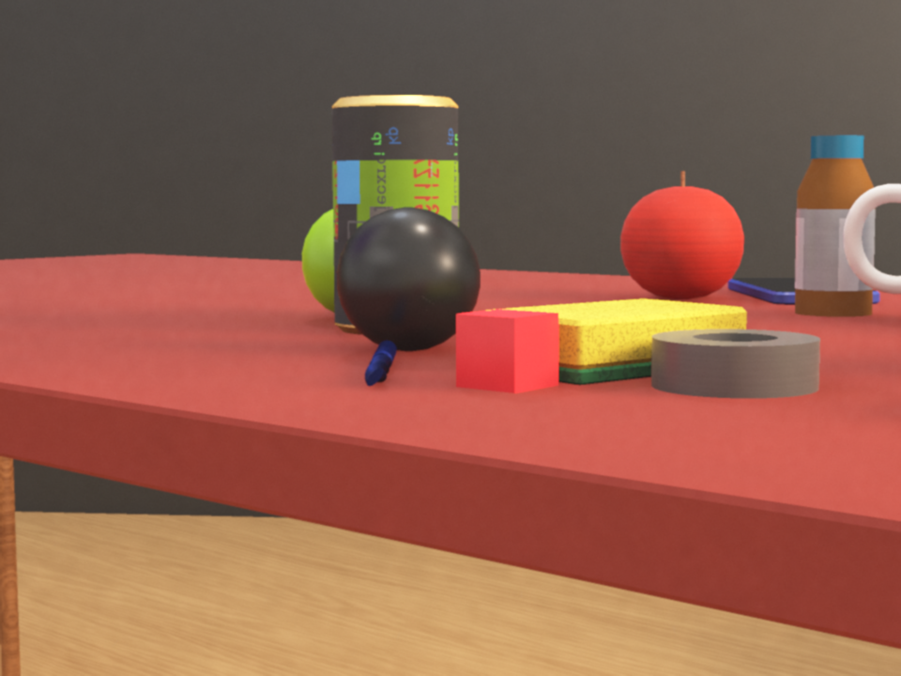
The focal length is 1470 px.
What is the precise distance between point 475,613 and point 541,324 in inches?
91.38

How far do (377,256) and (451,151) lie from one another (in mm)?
128

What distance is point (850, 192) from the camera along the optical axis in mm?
844

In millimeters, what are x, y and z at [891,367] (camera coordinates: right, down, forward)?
(185, 12, 618)

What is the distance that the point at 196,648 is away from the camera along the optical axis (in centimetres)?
261.1

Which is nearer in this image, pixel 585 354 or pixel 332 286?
pixel 585 354

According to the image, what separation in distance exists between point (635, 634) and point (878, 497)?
7.820ft

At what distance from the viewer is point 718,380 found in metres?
0.531

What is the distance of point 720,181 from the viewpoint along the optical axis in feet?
11.242

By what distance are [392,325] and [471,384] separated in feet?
0.349

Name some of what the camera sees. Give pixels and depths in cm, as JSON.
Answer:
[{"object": "ball", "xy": [407, 278], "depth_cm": 64.8}]

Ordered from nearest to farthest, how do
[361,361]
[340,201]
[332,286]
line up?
[361,361], [340,201], [332,286]

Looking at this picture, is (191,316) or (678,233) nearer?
(191,316)

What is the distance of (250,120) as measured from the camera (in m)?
3.539

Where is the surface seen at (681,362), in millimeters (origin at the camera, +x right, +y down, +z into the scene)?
(85, 9, 539)

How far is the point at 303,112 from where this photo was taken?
11.556 feet

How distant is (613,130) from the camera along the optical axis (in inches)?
135.55

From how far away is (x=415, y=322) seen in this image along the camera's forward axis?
0.655 metres
